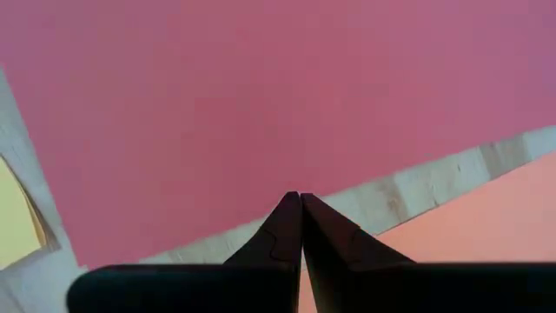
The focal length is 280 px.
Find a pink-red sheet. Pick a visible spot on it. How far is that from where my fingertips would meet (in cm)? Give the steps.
Where the fingertips would meet: at (304, 205), depth ≈ 10.9 cm
Pink-red sheet: at (260, 87), depth ≈ 14.7 cm
Forward = object depth − fingertip depth = 14.7 − 10.9 = 3.8 cm
Right of the fingertips ≈ -1.9 cm
Down from the fingertips ≈ -5.5 cm
Total distance = √(forward² + right² + down²) = √(3.8² + (-1.9)² + (-5.5)²) = 6.9 cm
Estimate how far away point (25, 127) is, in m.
0.13
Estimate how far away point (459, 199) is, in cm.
16.7
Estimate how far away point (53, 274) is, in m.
0.14
